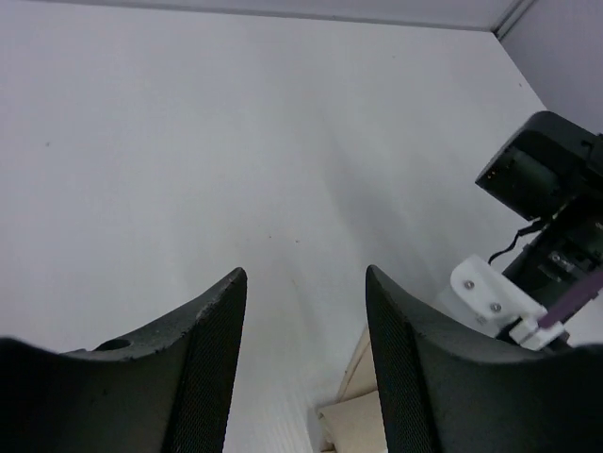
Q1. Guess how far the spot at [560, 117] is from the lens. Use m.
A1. 0.272 meters

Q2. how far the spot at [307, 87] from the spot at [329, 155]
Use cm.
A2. 11.1 centimeters

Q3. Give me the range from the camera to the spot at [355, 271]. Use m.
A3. 0.398 meters

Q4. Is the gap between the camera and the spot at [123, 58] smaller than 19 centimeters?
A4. no

